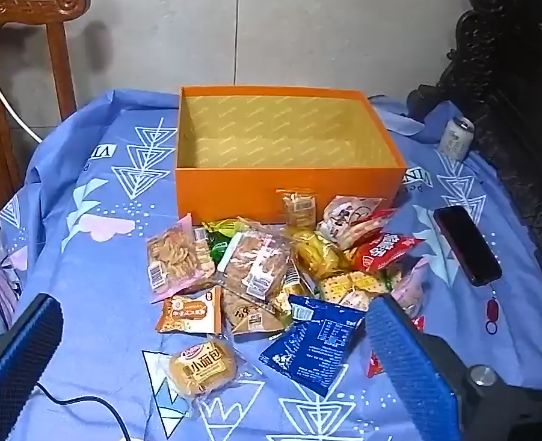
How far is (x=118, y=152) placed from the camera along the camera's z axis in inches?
25.21

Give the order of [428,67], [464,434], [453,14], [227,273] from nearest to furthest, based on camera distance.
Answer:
[464,434] < [227,273] < [453,14] < [428,67]

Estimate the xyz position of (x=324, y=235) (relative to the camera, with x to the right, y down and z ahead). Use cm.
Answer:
(7.6, 2.2, 52.0)

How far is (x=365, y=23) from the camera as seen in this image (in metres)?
0.67

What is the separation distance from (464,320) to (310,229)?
0.28 m

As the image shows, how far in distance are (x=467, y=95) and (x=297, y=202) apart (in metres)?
0.52

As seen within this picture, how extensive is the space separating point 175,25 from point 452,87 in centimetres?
59.1

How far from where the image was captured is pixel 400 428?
382 mm

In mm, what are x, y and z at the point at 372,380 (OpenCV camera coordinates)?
(132, 200, 425)

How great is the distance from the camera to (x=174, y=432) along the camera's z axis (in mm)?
356

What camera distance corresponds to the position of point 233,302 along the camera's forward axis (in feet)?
1.46

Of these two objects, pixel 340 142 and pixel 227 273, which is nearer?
pixel 227 273

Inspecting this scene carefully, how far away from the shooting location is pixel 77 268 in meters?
0.47

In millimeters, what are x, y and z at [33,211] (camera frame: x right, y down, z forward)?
(-445, -11, 596)

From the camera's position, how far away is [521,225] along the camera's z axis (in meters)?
0.61

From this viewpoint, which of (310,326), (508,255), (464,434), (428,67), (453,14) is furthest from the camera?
(428,67)

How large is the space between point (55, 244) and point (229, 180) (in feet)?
1.04

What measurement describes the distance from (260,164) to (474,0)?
1.762 ft

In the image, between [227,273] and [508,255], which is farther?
[508,255]

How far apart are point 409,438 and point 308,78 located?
2.276ft

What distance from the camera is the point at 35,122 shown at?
771 mm

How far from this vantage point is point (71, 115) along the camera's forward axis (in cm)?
59.2

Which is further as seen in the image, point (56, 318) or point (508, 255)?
point (508, 255)
